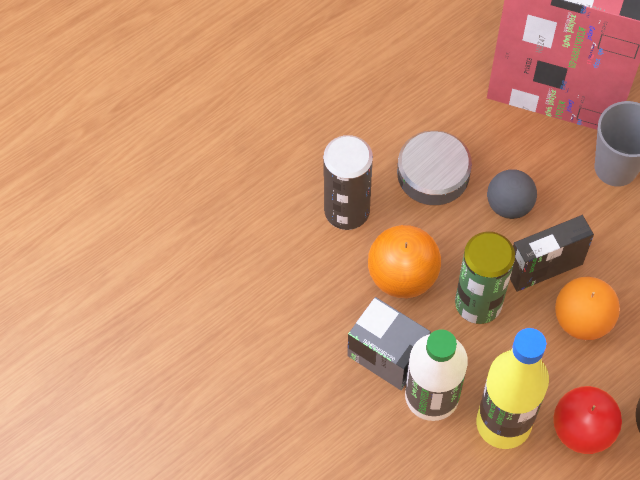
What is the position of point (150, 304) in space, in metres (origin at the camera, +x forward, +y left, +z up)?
(1.642, 0.191, -0.073)

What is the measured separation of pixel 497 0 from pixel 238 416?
625mm

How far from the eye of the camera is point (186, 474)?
1.556m

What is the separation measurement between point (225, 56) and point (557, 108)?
407mm

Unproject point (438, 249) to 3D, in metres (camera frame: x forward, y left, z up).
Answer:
(1.614, -0.131, -0.010)

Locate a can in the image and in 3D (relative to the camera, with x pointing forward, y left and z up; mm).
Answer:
(347, 182), at (1572, -30, 62)

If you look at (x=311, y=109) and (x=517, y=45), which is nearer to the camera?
(x=517, y=45)

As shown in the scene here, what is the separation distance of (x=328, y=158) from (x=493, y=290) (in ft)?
0.740

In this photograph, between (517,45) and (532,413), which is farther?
(517,45)

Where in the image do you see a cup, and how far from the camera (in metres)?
(622,138), 1.701 metres

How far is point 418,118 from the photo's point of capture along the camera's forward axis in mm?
1745

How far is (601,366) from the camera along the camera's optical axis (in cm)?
160.6

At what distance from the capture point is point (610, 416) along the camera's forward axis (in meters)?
1.517

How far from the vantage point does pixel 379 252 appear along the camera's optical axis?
1.596 metres

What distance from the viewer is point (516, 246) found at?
5.191 ft

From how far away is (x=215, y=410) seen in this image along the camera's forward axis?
1.587 m

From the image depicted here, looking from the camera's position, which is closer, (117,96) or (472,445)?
(472,445)

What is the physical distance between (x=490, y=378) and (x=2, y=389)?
0.539 meters

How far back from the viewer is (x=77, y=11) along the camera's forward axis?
5.957ft
